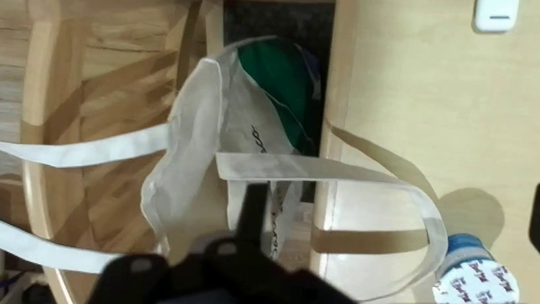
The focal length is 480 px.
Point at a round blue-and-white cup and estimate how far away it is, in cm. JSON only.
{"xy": [476, 285], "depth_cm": 57.5}
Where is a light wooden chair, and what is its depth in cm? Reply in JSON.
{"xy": [39, 114], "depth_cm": 51.2}
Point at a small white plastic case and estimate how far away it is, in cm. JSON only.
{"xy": [497, 4], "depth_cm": 51.4}
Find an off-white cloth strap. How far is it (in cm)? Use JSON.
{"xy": [344, 169], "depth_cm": 59.4}
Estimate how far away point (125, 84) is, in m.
0.681
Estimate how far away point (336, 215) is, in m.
0.636
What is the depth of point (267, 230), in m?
0.136
